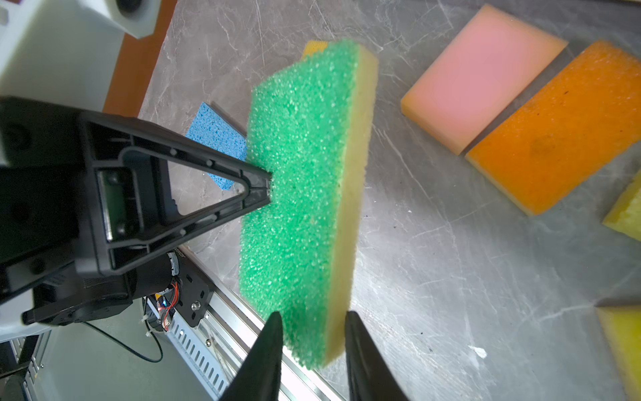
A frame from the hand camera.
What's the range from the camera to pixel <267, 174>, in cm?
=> 11.3
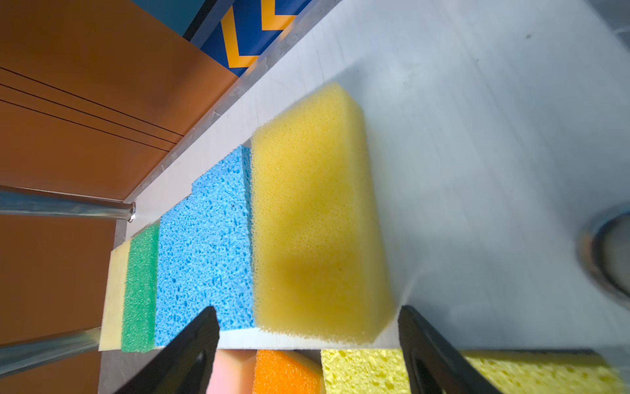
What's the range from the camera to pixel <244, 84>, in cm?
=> 33.7
